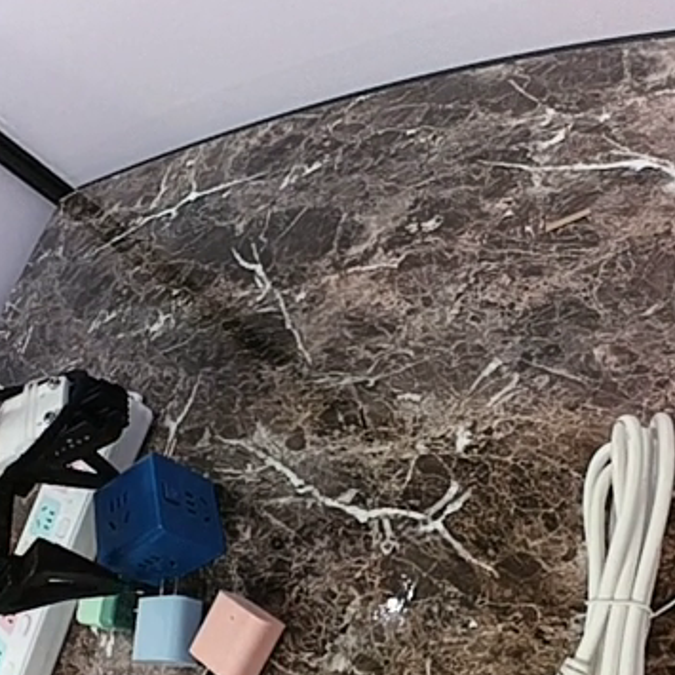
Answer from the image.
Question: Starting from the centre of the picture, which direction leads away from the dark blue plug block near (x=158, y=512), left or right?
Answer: right

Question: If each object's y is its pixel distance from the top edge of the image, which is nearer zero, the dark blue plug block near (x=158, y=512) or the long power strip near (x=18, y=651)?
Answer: the dark blue plug block

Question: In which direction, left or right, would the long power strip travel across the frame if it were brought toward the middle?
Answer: right

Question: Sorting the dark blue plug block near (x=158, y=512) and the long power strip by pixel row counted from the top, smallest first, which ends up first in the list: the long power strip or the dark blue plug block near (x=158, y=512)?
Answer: the dark blue plug block

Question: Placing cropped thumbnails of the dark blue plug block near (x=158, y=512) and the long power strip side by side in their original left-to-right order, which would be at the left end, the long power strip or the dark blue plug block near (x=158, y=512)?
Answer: the long power strip

